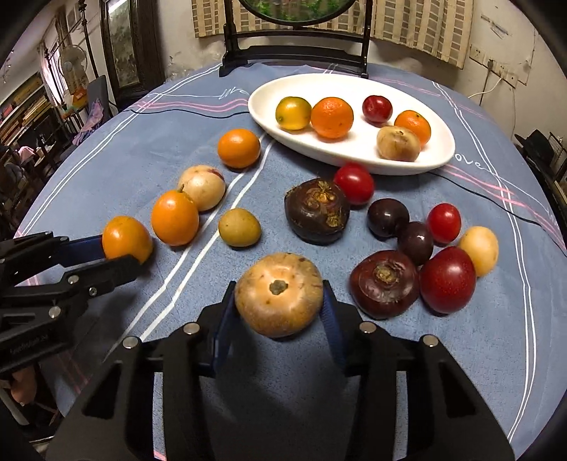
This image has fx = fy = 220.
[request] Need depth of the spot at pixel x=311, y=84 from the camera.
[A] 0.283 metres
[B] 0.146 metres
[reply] [A] 0.283 metres
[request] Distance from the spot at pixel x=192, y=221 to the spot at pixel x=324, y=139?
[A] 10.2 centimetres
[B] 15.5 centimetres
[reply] [B] 15.5 centimetres
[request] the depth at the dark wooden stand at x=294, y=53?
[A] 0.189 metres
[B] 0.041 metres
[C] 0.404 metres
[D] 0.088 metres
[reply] [C] 0.404 metres
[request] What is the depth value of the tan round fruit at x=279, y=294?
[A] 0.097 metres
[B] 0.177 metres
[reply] [A] 0.097 metres
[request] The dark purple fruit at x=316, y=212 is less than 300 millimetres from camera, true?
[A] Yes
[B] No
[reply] [A] Yes
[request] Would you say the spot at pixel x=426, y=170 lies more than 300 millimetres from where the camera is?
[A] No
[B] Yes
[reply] [A] No
